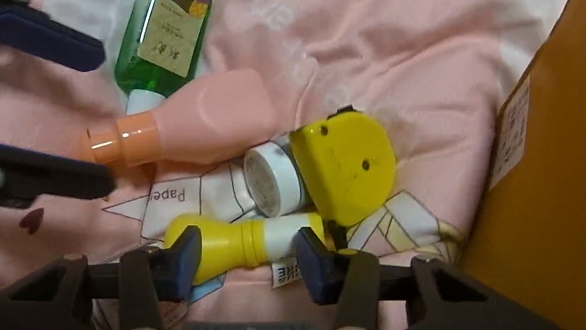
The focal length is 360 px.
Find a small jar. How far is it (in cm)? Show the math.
Location: (269, 182)
Edges: (261, 144), (286, 215)
Size in pixels = √((286 - 261)² + (215 - 144)²) = 75 px
Actual size ≈ 3.8 cm
Distance from the camera = focal length × actual size / size in pixels = 360 × 3.8 / 75 = 18.2 cm
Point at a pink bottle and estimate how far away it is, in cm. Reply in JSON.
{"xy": [217, 121], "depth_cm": 17.6}
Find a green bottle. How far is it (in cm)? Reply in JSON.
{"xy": [165, 36], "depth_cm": 20.2}
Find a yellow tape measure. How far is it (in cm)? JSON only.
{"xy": [343, 159], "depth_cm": 16.2}
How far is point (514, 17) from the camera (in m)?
0.175
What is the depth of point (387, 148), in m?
0.174
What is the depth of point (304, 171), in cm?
16.8
